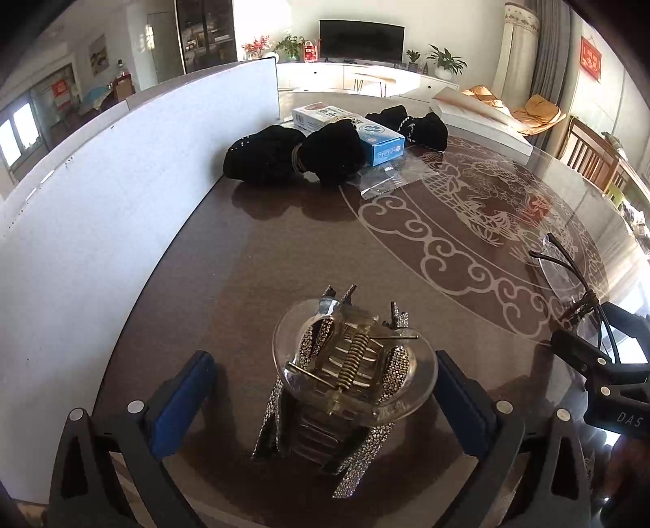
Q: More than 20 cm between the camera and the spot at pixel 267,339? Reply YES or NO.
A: NO
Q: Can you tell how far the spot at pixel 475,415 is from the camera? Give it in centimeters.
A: 6.2 cm
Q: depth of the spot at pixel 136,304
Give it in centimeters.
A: 13.4 cm
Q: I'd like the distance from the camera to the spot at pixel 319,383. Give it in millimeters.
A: 72 mm
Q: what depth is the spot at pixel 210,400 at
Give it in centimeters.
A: 10.4 cm
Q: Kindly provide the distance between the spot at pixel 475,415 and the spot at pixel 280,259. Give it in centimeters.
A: 13.2 cm
